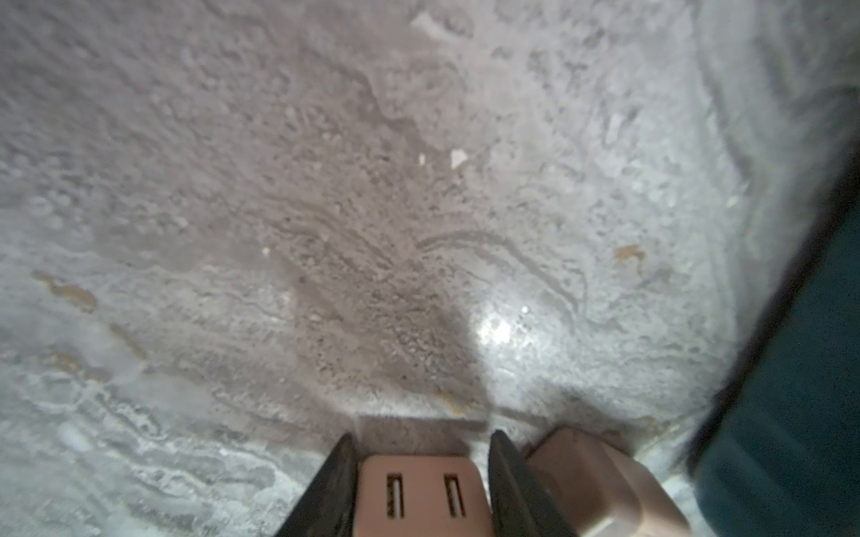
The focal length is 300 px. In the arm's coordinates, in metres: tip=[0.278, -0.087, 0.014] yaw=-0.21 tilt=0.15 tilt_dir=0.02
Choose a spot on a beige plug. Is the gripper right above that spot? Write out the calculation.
Beige plug: pixel (419, 496)
Spot straight below the gripper: (423, 443)
Gap right in the image ≈ -0.003 m
Gap up in the image ≈ 0.001 m
Image right, in the arm's axes = (cos(yaw), sin(yaw)) = (cos(-0.21), sin(-0.21)) = (0.978, -0.208)
Image up, in the arm's axes = (-sin(yaw), cos(yaw)) = (0.208, 0.978)
Move = gap right × image right + gap up × image up = -0.003 × (0.978, -0.208) + 0.001 × (0.208, 0.978) = (-0.003, 0.002) m
Target = tip + move = (0.278, -0.087) + (-0.003, 0.002) = (0.275, -0.085) m
Length of the move = √((-0.003)² + 0.002²) = 0.004 m
Lined up (within 0.02 m)? 0.004 < 0.02, so yes
